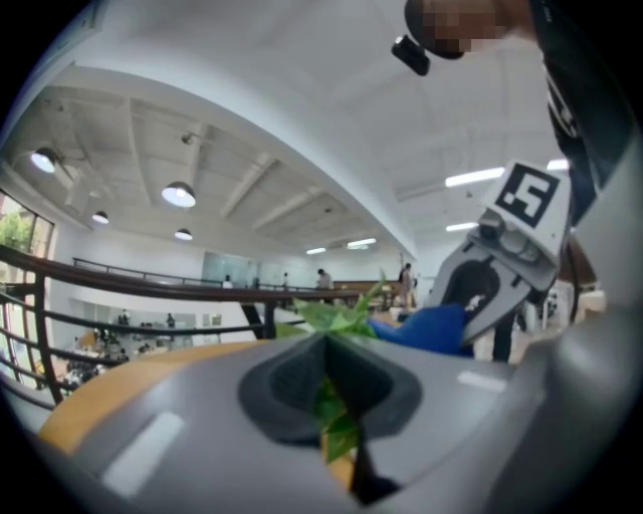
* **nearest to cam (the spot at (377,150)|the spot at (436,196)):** the spot at (377,150)
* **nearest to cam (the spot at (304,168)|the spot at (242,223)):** the spot at (304,168)
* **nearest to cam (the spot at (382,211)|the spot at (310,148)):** the spot at (310,148)
